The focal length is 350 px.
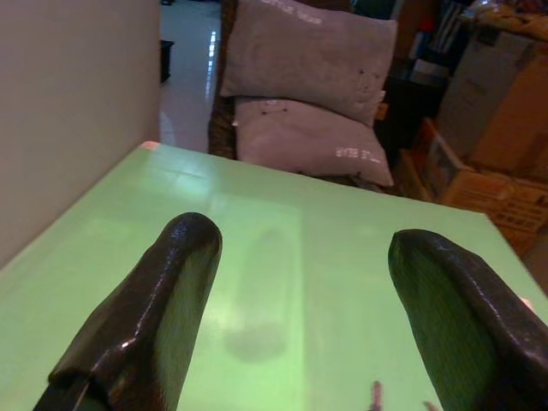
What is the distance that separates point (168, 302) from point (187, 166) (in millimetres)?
518

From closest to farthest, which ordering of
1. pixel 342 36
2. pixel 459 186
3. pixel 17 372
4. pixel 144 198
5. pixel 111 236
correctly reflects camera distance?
pixel 17 372
pixel 111 236
pixel 144 198
pixel 342 36
pixel 459 186

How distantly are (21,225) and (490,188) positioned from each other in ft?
3.43

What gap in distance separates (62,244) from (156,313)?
1.240 feet

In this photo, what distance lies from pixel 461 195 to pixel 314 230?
689mm

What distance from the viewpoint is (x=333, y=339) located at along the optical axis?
347mm

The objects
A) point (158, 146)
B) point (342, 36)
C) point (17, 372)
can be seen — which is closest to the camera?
point (17, 372)

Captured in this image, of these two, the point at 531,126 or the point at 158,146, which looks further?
the point at 531,126

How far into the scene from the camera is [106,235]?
1.317 feet

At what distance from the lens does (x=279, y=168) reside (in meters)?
0.82

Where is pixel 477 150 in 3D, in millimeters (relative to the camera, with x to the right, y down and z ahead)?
(545, -158, 963)

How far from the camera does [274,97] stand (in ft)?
2.82

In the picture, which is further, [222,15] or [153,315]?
[222,15]

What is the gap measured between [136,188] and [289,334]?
0.29m

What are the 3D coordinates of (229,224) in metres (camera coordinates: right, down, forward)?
(-0.064, 0.022, 0.460)

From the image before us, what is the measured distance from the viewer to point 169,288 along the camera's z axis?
0.221ft

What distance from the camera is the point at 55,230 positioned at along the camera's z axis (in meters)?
0.39

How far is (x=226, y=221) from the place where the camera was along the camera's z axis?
0.47 m

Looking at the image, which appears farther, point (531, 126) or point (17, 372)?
point (531, 126)

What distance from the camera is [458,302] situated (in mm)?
70

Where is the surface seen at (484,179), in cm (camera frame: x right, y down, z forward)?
(55.9, -7.7, 95.6)

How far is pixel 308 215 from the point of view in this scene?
515mm

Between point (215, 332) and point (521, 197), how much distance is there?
0.99m
